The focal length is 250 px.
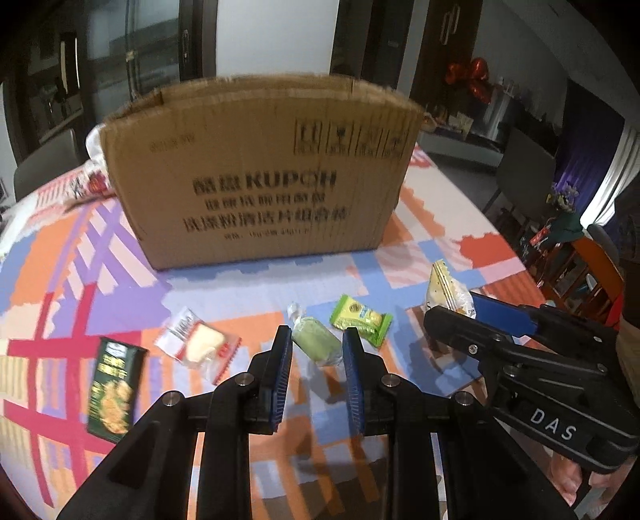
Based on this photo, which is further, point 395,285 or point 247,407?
point 395,285

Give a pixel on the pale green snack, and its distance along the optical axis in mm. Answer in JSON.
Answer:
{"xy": [314, 344], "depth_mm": 116}

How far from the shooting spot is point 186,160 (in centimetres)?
13.1

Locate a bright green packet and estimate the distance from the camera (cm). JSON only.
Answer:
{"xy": [362, 320], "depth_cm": 18.3}

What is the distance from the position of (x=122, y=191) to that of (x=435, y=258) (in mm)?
307

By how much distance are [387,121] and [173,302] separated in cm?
22.3

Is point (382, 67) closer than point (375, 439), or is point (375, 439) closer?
point (375, 439)

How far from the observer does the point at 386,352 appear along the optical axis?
7.26 inches

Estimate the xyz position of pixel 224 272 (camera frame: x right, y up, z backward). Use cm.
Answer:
(-8.6, -0.1, -21.7)

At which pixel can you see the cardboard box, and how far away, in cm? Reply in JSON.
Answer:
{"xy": [260, 172], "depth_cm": 15.4}

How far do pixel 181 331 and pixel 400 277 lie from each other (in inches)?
8.04

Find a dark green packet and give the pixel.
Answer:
[114, 392]

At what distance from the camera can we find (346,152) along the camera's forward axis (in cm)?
15.4

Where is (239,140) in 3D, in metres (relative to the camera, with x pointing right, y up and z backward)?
(-0.048, 0.082, -0.131)

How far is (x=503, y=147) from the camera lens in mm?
2217

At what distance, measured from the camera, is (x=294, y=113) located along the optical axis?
12.5 centimetres

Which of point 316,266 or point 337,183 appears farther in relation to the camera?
point 316,266

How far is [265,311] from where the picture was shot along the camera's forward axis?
19.8cm

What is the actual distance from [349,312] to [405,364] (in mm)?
63

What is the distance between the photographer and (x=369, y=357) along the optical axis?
0.319 feet

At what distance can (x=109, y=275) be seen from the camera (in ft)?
0.650
